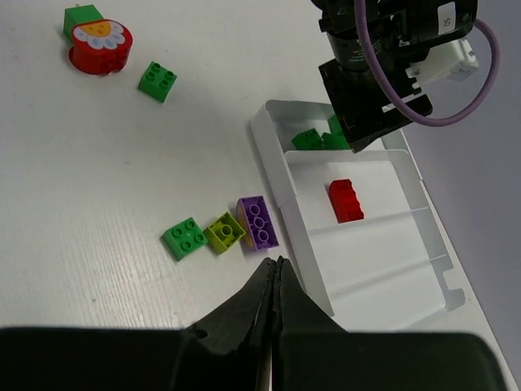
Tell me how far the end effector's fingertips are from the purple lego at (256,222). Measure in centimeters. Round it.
28 cm
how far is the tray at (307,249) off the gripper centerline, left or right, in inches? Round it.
Right: 1 in
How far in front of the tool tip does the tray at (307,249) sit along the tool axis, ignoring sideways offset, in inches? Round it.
7 in
